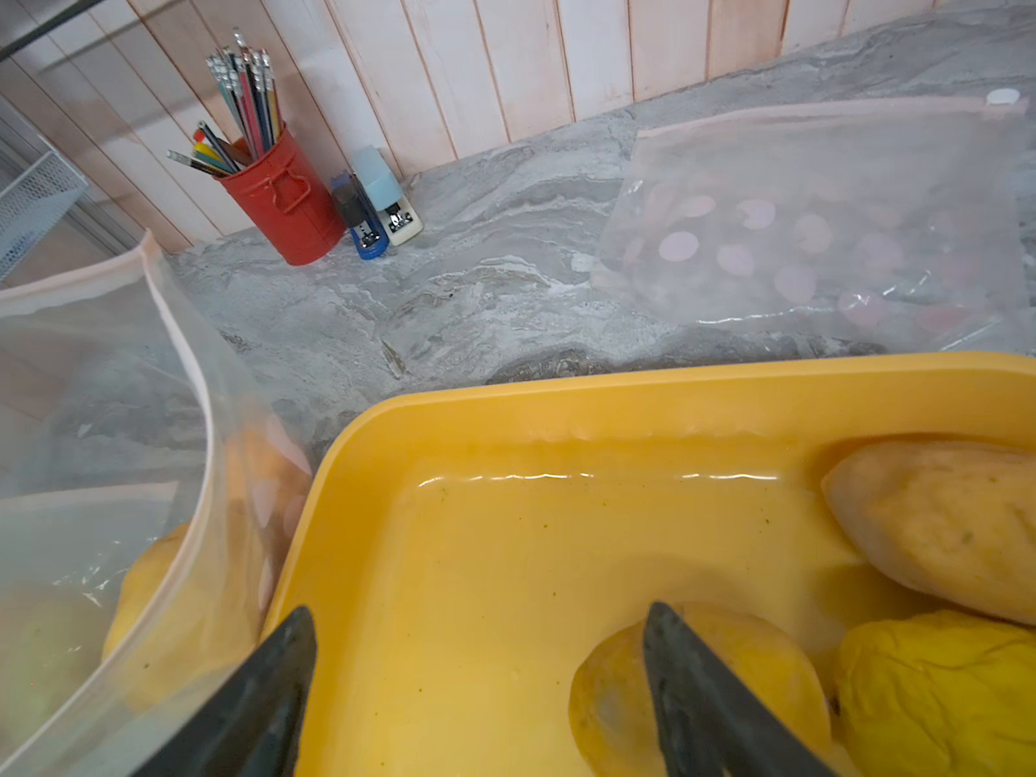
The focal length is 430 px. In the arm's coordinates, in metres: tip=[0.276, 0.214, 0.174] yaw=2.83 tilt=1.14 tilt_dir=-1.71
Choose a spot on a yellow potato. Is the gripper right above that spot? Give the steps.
Yellow potato: at (613, 700)
Going straight down, the gripper lands at: (582, 679)
Offset right in the image ≈ 0.012 m
Offset up in the image ≈ -0.008 m
Image right, in the arm's axes = (cos(yaw), sin(yaw)) = (cos(2.83), sin(2.83)) = (-0.952, 0.307)
Image up, in the arm's axes = (-sin(yaw), cos(yaw)) = (-0.307, -0.952)
Move = offset right × image right + offset up × image up = 0.012 × (-0.952, 0.307) + (-0.008) × (-0.307, -0.952) = (-0.009, 0.011) m
Target = tip + move = (0.276, 0.214) + (-0.009, 0.011) = (0.267, 0.225) m
Length of the move = √((-0.009)² + 0.011²) = 0.014 m
Lined up (within 0.02 m)? 0.014 < 0.02, so yes
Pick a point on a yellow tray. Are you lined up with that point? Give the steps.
Yellow tray: at (693, 397)
Going straight down, the gripper lands at: (582, 679)
Offset right in the image ≈ 0.071 m
Offset up in the image ≈ 0.110 m
Image right, in the arm's axes = (cos(yaw), sin(yaw)) = (cos(2.83), sin(2.83)) = (-0.952, 0.307)
Image up, in the arm's axes = (-sin(yaw), cos(yaw)) = (-0.307, -0.952)
Move = offset right × image right + offset up × image up = 0.071 × (-0.952, 0.307) + 0.110 × (-0.307, -0.952) = (-0.101, -0.083) m
Target = tip + move = (0.276, 0.214) + (-0.101, -0.083) = (0.175, 0.131) m
Length of the move = √((-0.101)² + (-0.083)²) = 0.131 m
Lined up (within 0.02 m)? 0.131 ≥ 0.02, so no
